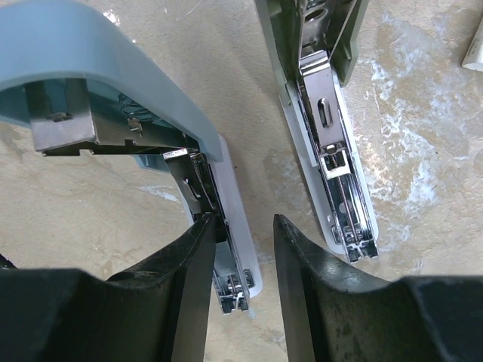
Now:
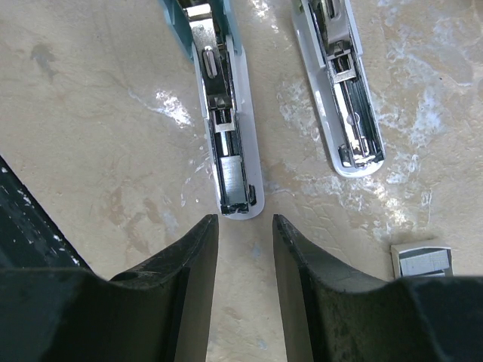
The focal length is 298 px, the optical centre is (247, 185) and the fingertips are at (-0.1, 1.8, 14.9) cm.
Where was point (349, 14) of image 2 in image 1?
[341, 108]
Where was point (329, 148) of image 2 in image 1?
[321, 225]
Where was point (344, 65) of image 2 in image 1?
[338, 160]
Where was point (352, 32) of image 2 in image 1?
[345, 127]
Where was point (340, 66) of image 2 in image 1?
[334, 161]
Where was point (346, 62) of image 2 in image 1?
[340, 157]
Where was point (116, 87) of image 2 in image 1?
[93, 165]
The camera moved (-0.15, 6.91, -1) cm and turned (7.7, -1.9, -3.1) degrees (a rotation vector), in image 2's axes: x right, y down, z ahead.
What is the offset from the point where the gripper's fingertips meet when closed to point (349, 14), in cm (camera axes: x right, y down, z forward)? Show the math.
In image 1: (341, 108)
Lens distortion: small
Without the rotation = (341, 108) rotated by (-7.7, 1.9, 3.1) degrees = (353, 154)
Shift in y = 154 - 14 = 140 px
Pixels from centre = 154 - 185 = -31 px
Depth = (focal length · move down - pixels from centre · move ahead) / shift = (298 · 6.91 - (-31) · (-1)) / 140 = (2059.18 - 31) / 140 = 2028.18 / 140 = 14.5 cm
Right of the camera = (x - centre x) · depth / focal length = (349 - 247) · 14.5 / 298 = 5.0 cm
Down from the camera = (y - centre y) · depth / focal length = (14 - 185) · 14.5 / 298 = -8.3 cm
From the fingertips = (right, down, depth) - fingertips = (5.0, -8.3, 14.5) - (-0.1, 1.8, 14.9) = (5.1, -10.1, -0.4) cm
Would closing now pinch that exact spot? no
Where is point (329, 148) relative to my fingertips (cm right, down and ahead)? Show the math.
In image 1: (321, 225)
Lens distortion: small
Without the rotation = (321, 225) rotated by (-7.7, 1.9, 3.1) degrees = (330, 272)
Shift in y = 272 - 148 = 124 px
Pixels from centre = 272 - 185 = 87 px
Depth = (focal length · move down - pixels from centre · move ahead) / shift = (298 · 6.91 - 87 · (-1)) / 124 = (2059.18 - (-87)) / 124 = 2146.18 / 124 = 17.3 cm
Right of the camera = (x - centre x) · depth / focal length = (329 - 247) · 17.3 / 298 = 4.8 cm
Down from the camera = (y - centre y) · depth / focal length = (148 - 185) · 17.3 / 298 = -2.1 cm
From the fingertips = (right, down, depth) - fingertips = (4.8, -2.1, 17.3) - (-0.1, 1.8, 14.9) = (4.9, -3.9, 2.4) cm
Would closing now pinch that exact spot? no
